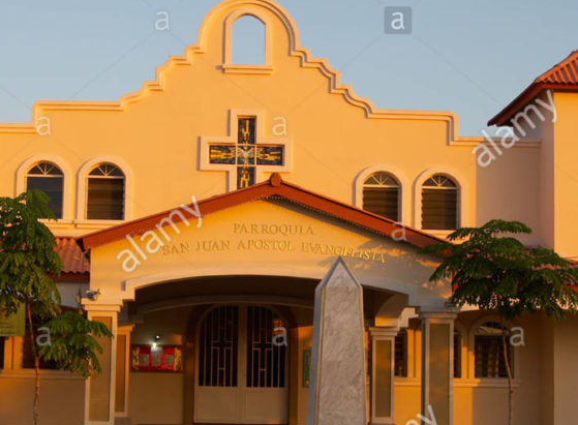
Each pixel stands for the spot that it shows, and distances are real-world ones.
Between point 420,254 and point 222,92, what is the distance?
23.2 feet

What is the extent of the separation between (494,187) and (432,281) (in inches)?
232

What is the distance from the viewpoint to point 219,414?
23.0 meters

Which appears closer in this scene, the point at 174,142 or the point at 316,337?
the point at 316,337

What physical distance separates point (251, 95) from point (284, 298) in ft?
15.2

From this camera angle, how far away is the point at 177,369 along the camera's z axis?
23079mm

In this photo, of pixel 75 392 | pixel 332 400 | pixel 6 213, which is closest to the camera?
pixel 332 400

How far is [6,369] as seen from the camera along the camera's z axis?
22.4 m

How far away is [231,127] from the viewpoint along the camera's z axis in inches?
909

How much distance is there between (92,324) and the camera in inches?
703

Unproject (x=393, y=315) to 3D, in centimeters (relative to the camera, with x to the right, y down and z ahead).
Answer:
(224, 222, 2203)

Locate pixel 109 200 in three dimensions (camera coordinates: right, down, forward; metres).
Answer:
(-4.05, -0.28, 23.05)

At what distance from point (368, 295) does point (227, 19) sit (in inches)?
279

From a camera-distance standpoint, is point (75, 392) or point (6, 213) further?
point (75, 392)

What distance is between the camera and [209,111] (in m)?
23.3

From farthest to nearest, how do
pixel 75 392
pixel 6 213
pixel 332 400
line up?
pixel 75 392
pixel 6 213
pixel 332 400

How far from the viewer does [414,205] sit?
2326 centimetres

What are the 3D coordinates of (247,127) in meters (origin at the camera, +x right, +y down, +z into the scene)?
(-0.93, -1.90, 23.20)

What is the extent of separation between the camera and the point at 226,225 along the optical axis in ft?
61.2

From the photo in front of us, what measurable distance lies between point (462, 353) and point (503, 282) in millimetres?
6431

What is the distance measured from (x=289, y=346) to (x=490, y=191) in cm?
580

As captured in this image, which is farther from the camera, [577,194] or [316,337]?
[577,194]

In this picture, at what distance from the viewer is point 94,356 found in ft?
58.6
